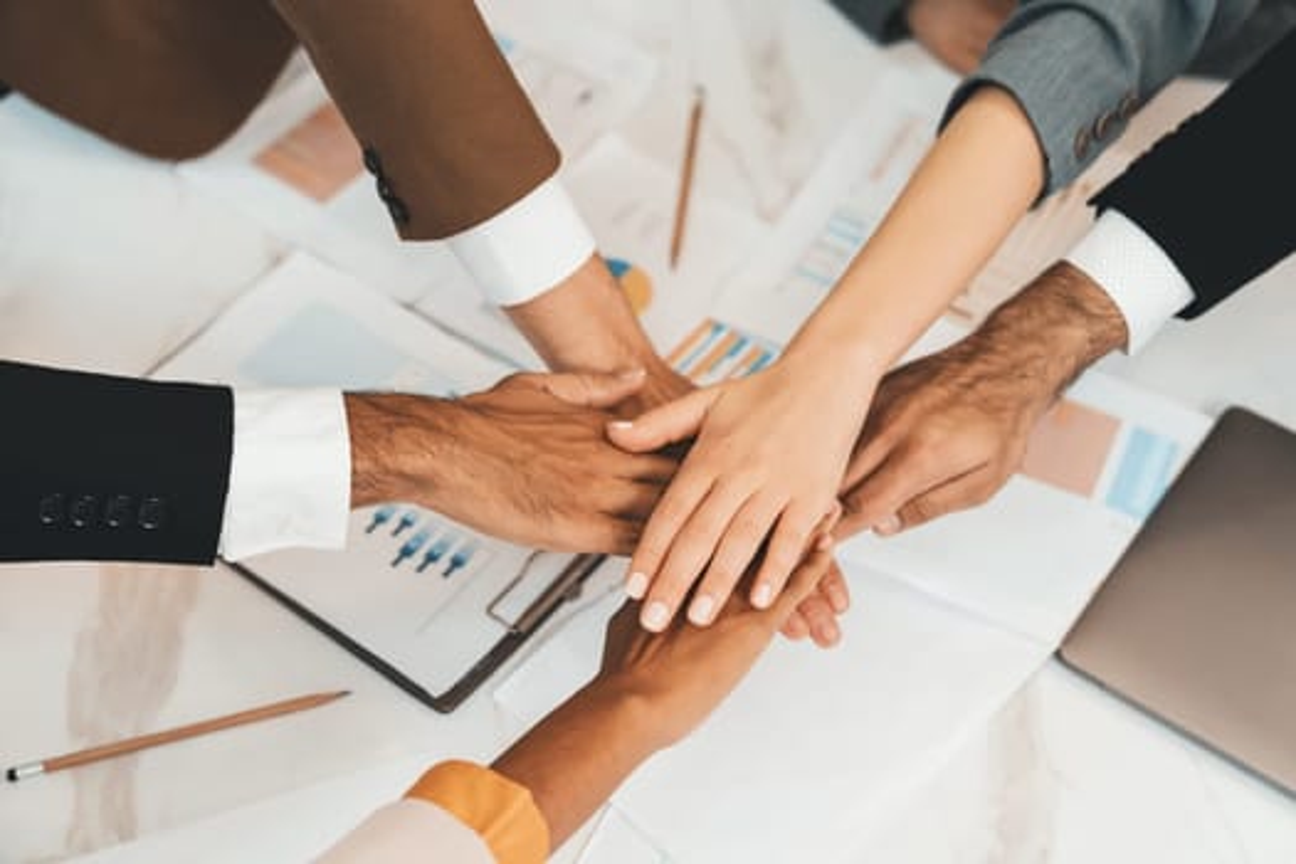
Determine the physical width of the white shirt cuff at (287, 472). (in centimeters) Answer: My estimate is 6.9cm.
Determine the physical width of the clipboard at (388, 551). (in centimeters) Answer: My estimate is 21.0cm.
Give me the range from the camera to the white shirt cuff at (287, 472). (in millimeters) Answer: It's 1141mm away.
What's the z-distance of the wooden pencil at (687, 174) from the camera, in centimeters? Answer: It's about 146.0cm away.
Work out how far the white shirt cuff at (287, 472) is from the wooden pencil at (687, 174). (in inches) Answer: Estimated: 17.7in.
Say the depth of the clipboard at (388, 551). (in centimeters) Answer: 123.2cm.
